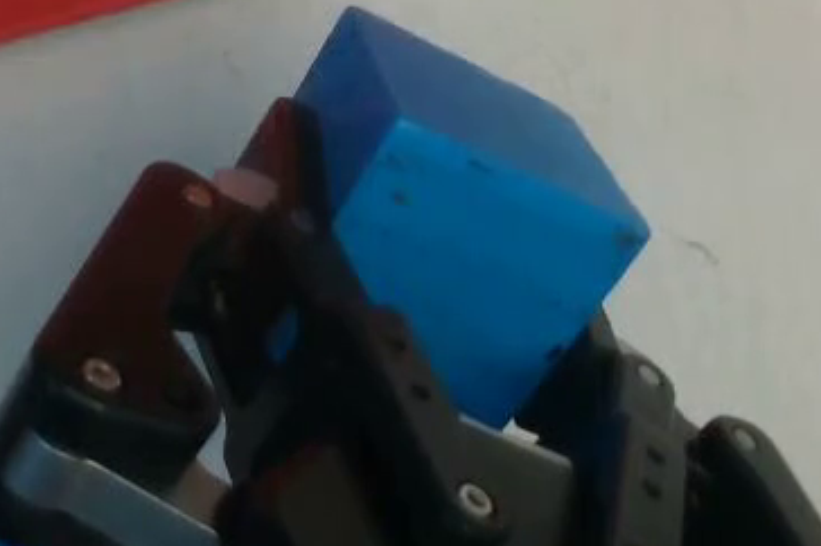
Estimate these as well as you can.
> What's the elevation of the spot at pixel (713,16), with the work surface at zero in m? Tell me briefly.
Measured up from the work surface, the spot at pixel (713,16) is at 0.000 metres.
